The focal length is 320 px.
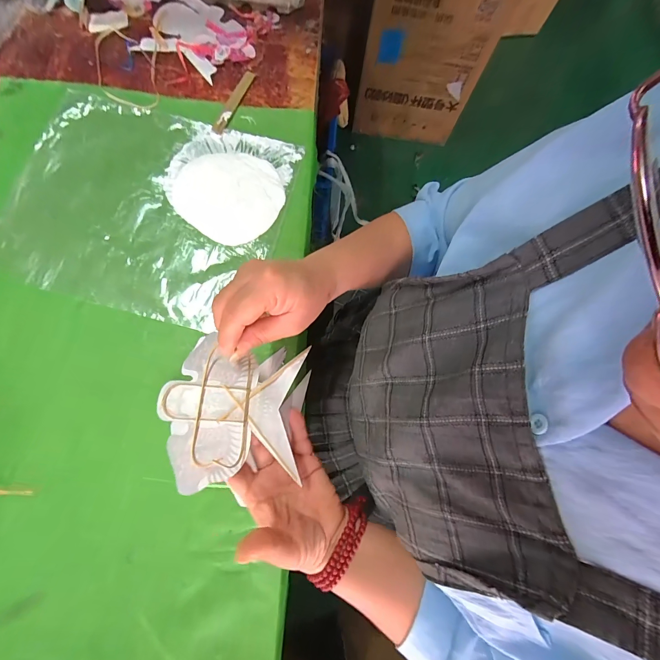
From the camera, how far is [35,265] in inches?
15.56

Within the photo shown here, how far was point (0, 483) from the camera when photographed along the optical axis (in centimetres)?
33.7

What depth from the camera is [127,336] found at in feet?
1.262

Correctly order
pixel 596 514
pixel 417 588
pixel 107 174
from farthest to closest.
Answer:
1. pixel 107 174
2. pixel 417 588
3. pixel 596 514

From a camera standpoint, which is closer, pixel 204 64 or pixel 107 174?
pixel 107 174

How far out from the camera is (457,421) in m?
0.227

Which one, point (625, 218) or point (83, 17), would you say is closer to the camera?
point (625, 218)

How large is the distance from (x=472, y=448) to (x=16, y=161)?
64.2 cm

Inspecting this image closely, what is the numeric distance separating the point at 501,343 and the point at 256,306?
7.02 inches

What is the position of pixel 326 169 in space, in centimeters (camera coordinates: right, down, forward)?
(-1.1, -45.7, 91.8)

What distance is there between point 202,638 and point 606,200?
1.601 ft

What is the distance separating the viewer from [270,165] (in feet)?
1.464

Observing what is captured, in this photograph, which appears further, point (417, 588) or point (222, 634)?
point (222, 634)

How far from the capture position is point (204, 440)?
0.267 m

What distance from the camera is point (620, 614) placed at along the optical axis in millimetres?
162

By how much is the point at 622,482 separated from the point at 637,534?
2.4cm

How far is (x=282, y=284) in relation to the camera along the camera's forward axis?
0.254 meters

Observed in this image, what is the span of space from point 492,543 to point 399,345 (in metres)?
0.148

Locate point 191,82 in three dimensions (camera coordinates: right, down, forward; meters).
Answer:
(-0.206, -0.368, 0.477)

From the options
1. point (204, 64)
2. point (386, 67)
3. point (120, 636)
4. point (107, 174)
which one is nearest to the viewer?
point (120, 636)

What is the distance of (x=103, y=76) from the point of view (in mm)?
476

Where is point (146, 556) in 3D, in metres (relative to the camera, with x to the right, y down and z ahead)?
(-0.188, 0.231, 0.329)

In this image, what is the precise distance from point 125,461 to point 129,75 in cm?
53.5
